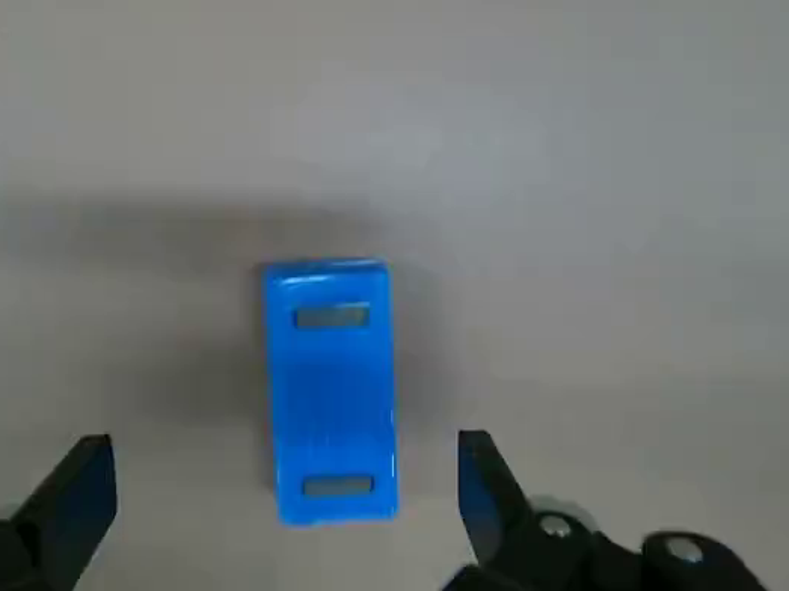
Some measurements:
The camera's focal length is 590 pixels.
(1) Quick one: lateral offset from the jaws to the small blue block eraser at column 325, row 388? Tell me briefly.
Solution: Roughly 0.009 metres to the right for the small blue block eraser at column 325, row 388.
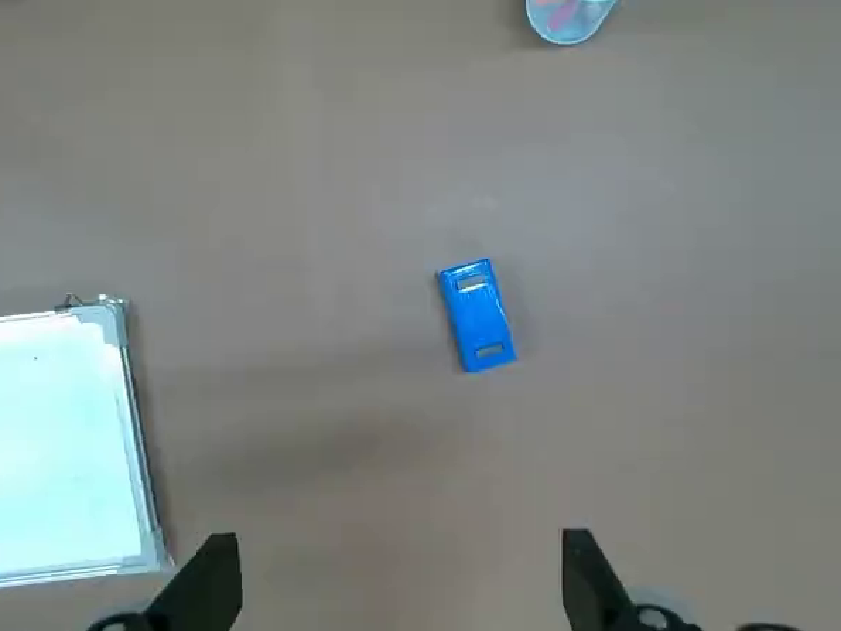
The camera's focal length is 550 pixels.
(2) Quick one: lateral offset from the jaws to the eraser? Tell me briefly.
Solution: Roughly 0.048 metres to the right for the eraser.
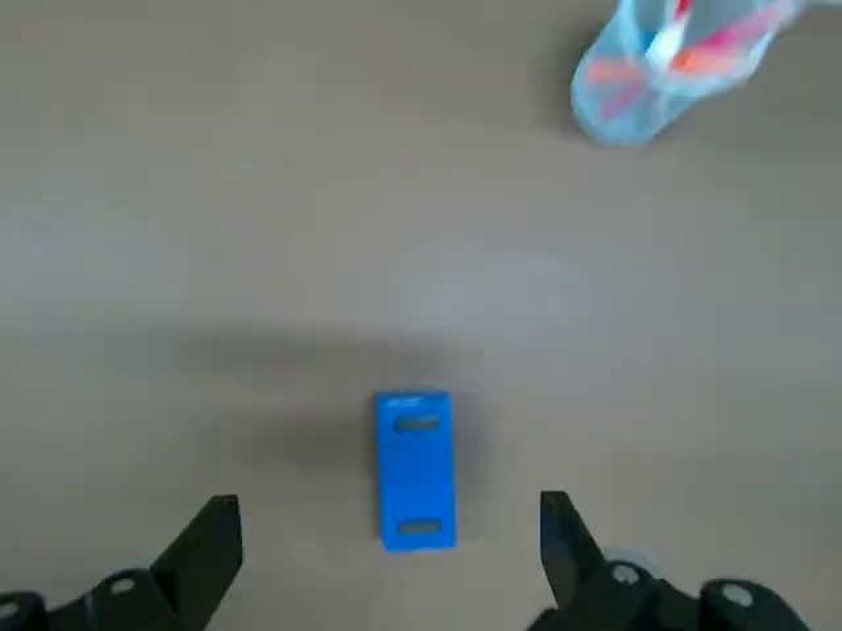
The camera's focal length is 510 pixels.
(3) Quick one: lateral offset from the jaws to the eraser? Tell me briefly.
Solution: Roughly 0.004 metres to the right for the eraser.
